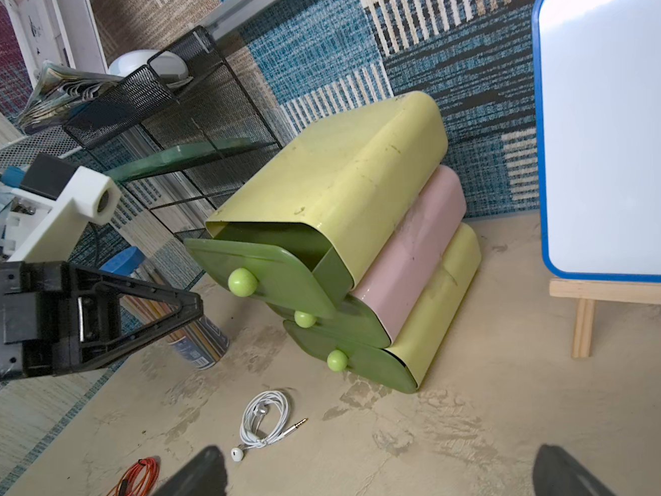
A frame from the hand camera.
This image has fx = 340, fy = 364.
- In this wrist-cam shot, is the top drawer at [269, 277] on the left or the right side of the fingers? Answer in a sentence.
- Aligning the TCP with the top drawer at [269, 277] requires a shift to the left.
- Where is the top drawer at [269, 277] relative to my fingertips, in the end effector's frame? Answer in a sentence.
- The gripper should go 9.7 centimeters to the left, 4.1 centimeters down and 19.2 centimeters forward.
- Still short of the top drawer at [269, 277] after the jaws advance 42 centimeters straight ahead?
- no
